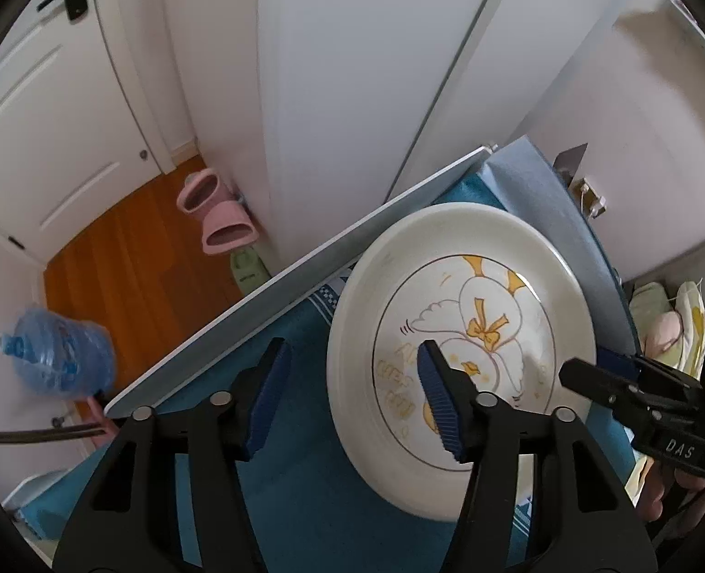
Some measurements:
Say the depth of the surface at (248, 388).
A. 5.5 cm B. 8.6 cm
B
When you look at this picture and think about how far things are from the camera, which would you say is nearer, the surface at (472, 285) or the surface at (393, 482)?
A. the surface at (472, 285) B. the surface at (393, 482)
B
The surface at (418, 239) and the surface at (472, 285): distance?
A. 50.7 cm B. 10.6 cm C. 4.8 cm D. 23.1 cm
C
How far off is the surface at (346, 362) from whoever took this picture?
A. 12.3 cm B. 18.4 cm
A
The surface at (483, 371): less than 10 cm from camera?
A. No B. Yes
A
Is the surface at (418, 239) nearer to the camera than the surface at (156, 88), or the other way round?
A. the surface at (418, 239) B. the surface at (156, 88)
A
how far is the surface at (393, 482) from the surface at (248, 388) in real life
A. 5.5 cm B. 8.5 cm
B
